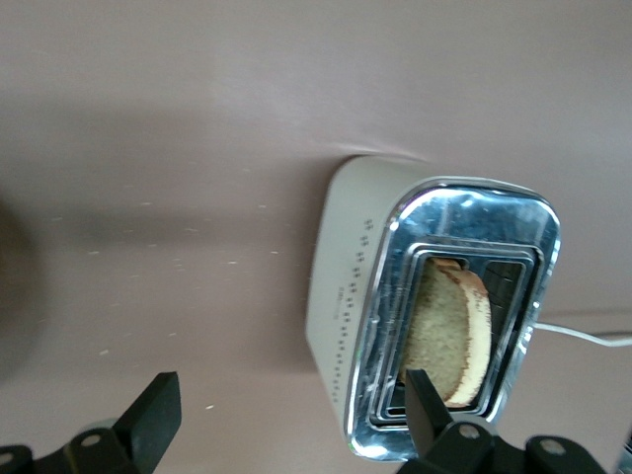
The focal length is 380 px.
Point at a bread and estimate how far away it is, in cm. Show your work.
Pixel: (450, 331)
Edge pixels: (410, 324), (491, 341)
Size in pixels = √((491 − 410)² + (341 − 324)²) = 83 px
True size ≈ 6.3 cm
Distance from the camera = focal length × true size / size in pixels = 380 × 6.3 / 83 = 28.8 cm
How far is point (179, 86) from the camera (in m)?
0.362
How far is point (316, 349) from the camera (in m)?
0.408
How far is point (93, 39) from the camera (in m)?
0.337
